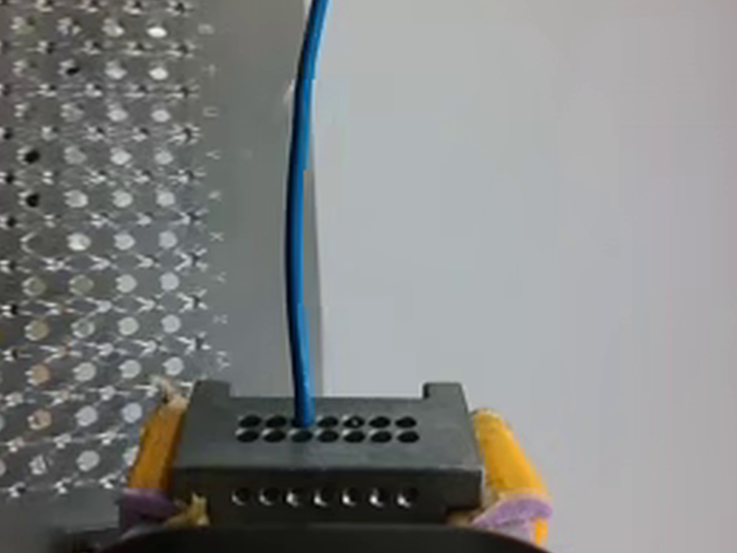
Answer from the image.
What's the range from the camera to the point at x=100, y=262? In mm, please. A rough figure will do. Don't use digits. Three hundred eighty-eight millimetres
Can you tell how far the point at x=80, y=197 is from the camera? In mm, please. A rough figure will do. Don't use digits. Three hundred eighty-nine millimetres
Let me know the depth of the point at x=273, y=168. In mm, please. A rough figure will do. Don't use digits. Four hundred fourteen millimetres
